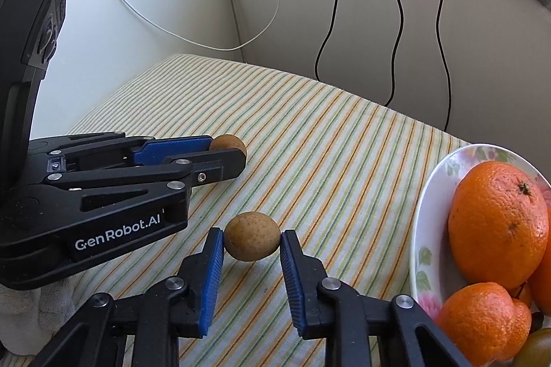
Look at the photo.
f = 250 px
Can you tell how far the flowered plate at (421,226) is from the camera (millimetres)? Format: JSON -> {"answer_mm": 100}
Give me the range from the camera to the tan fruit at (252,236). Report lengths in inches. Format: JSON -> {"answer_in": 4}
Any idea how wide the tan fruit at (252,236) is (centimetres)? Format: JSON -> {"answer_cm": 3}
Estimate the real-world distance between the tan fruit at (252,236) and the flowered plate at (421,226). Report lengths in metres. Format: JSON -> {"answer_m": 0.08}
